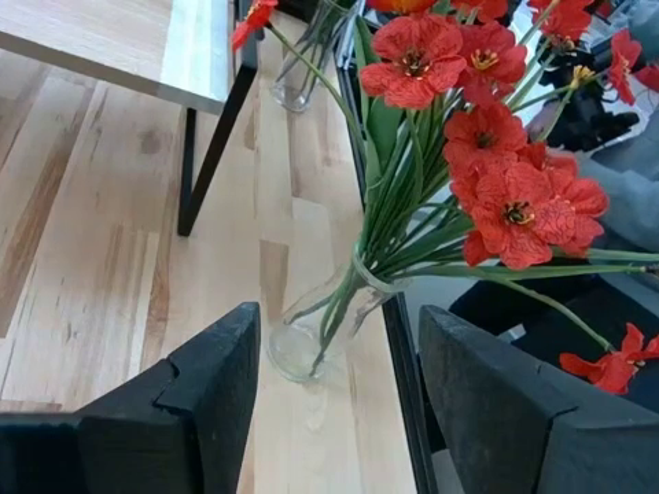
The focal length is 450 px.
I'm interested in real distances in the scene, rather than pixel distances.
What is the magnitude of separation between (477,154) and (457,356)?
0.460 ft

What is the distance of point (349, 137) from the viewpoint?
24.49 inches

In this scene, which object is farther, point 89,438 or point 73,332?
point 73,332

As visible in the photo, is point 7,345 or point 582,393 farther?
point 7,345

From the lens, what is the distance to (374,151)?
228 millimetres

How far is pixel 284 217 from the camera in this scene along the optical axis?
47.4cm

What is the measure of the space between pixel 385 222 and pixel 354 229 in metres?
0.260

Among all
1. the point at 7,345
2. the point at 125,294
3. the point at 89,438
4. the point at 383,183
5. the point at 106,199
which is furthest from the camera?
the point at 106,199

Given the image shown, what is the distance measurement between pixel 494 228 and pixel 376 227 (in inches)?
4.08

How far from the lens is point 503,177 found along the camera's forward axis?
165 mm

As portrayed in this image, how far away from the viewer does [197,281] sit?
378mm

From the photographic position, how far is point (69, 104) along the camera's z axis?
0.423 metres

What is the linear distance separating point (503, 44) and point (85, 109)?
0.398 meters

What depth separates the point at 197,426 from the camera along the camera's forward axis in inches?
2.30

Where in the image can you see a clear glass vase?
(309, 342)

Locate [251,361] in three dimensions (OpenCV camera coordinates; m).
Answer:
(-0.016, 0.023, 0.090)

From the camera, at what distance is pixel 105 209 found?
375 millimetres

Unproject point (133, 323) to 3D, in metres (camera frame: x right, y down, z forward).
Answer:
(-0.150, 0.058, 0.331)
